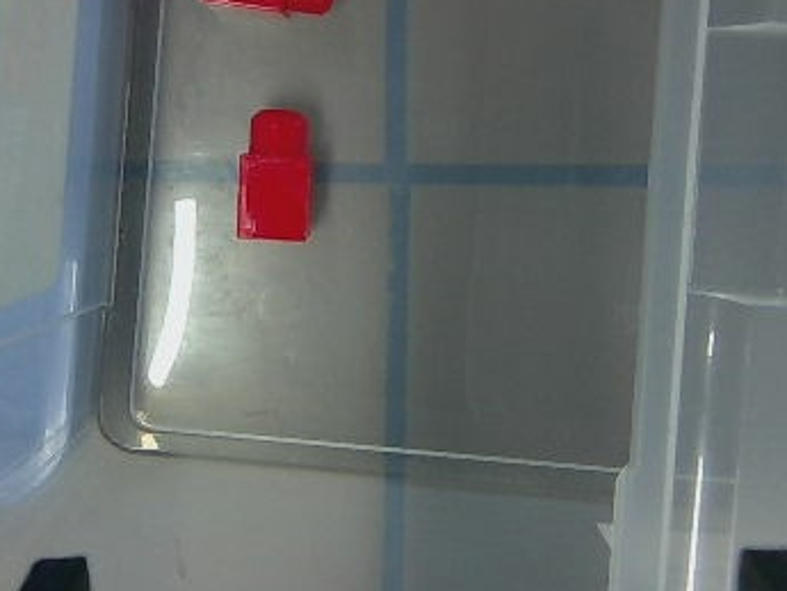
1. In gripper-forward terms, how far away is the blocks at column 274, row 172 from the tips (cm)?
Around 30.0 centimetres to go.
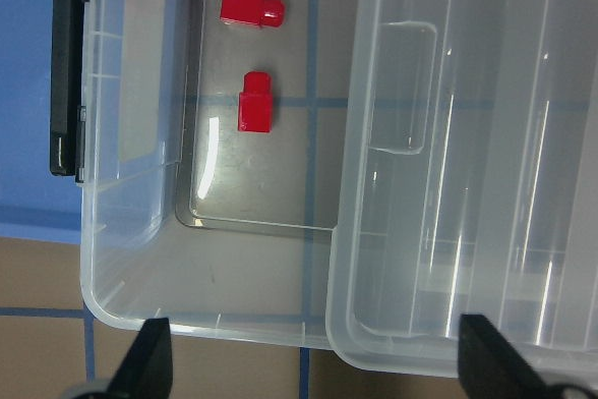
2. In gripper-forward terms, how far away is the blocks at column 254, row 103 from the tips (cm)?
Around 29.2 centimetres to go.
